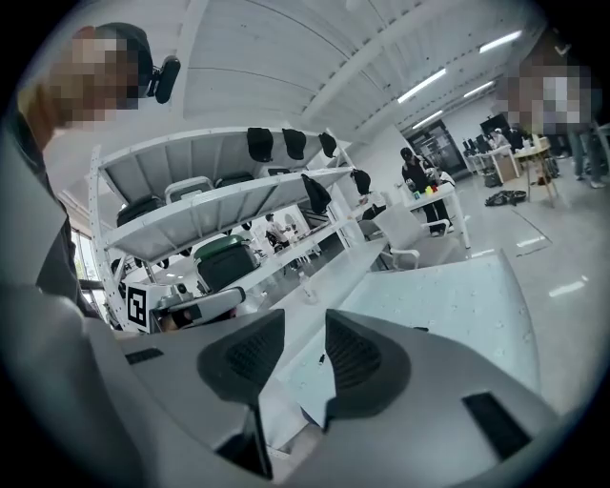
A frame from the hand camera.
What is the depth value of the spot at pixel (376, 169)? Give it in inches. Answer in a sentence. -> Measured from the camera, the spot at pixel (376, 169) is 166.7 inches away.
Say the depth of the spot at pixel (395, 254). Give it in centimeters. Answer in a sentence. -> From the lens, the spot at pixel (395, 254) is about 117.6 centimeters away.
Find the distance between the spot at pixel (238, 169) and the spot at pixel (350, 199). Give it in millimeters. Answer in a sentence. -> The real-world distance between the spot at pixel (238, 169) and the spot at pixel (350, 199) is approximately 4782 millimeters.
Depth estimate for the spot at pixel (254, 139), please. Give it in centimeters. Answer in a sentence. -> Measured from the camera, the spot at pixel (254, 139) is 69.9 centimeters away.
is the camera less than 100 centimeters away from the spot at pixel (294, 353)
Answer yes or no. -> yes
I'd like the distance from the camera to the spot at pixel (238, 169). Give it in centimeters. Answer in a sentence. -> The estimated depth of the spot at pixel (238, 169) from the camera is 113.5 centimeters.
